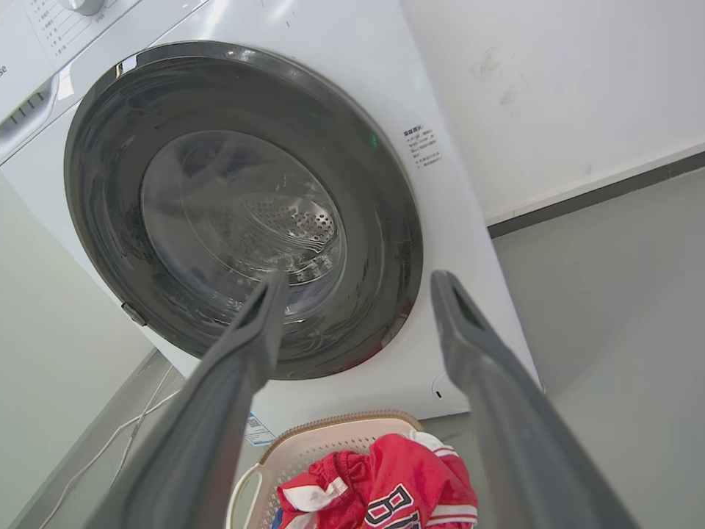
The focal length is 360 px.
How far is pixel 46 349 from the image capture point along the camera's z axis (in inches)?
43.63

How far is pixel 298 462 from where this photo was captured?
2.101 feet

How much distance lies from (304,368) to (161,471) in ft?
1.767

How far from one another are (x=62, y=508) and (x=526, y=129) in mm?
1671

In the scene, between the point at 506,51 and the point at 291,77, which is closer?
the point at 291,77

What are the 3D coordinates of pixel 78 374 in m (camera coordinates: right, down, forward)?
(-0.901, 0.362, 1.170)

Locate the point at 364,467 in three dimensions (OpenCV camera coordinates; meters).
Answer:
(0.019, 0.334, 0.593)

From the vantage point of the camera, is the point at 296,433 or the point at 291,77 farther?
the point at 296,433

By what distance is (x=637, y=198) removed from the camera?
0.934 metres

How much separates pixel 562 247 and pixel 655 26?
21.15 inches

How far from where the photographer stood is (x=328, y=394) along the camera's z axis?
0.669 meters

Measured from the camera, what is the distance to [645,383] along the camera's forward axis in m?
0.572

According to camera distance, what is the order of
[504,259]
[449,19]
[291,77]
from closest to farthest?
[291,77]
[449,19]
[504,259]

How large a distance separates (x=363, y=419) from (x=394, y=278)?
0.276 m

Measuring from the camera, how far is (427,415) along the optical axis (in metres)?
0.666

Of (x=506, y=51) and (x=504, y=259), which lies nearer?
(x=506, y=51)

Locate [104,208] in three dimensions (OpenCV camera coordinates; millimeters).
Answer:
(-340, -77, 488)

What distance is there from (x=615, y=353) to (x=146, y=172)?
0.814m

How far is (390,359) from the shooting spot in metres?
0.594

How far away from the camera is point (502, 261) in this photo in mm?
1005

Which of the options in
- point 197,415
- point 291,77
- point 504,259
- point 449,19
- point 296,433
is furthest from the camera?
point 504,259

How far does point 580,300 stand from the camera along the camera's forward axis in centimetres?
76.8

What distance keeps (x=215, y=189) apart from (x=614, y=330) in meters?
0.746
